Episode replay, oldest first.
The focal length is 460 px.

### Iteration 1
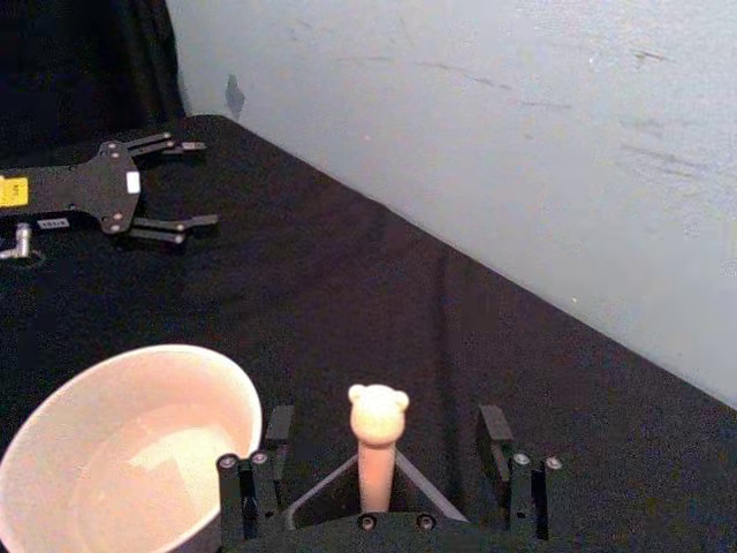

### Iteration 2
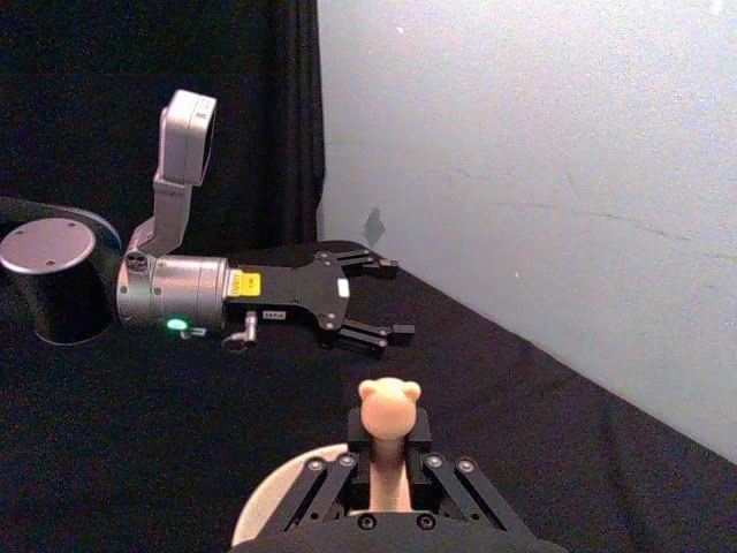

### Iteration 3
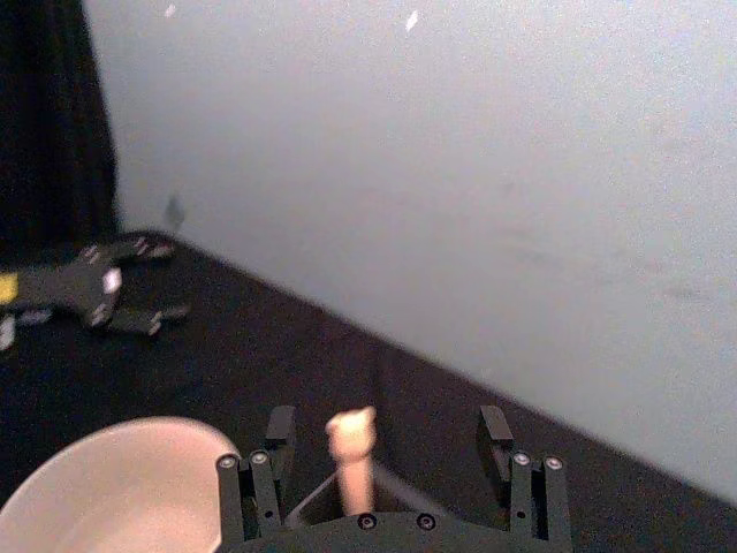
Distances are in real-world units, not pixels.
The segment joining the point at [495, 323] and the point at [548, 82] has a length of 0.238 metres.
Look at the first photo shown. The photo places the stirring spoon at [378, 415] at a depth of 0.153 metres.
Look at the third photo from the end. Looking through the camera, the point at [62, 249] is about 0.498 metres away.
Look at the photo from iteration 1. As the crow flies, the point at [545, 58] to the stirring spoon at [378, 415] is 0.320 metres.
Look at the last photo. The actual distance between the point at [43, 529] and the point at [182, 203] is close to 0.618 metres.
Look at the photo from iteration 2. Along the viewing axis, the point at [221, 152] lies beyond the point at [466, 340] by 0.334 metres.
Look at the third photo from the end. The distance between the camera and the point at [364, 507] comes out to 0.190 metres.
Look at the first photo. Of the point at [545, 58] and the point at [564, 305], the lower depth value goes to the point at [545, 58].
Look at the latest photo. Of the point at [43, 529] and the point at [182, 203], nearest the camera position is the point at [43, 529].
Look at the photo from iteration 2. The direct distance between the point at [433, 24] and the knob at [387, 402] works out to 0.623 metres.
